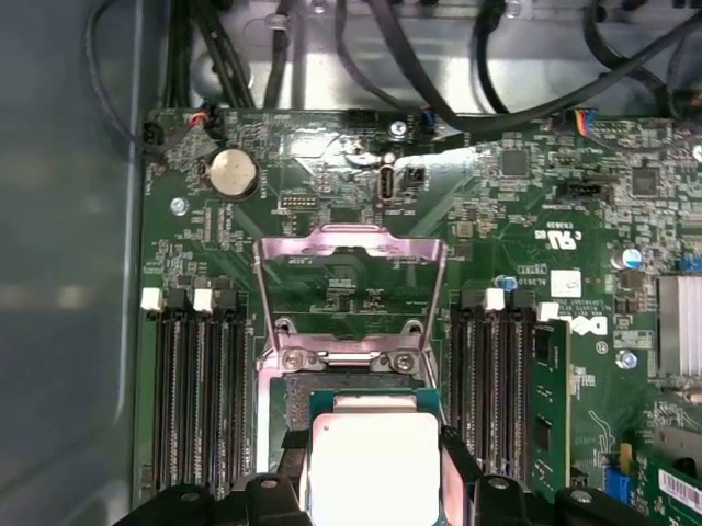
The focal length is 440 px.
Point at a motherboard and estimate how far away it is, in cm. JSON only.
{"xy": [522, 265], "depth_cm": 18.9}
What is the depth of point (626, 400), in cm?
18.7
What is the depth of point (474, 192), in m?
0.190
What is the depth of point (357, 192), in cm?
19.0
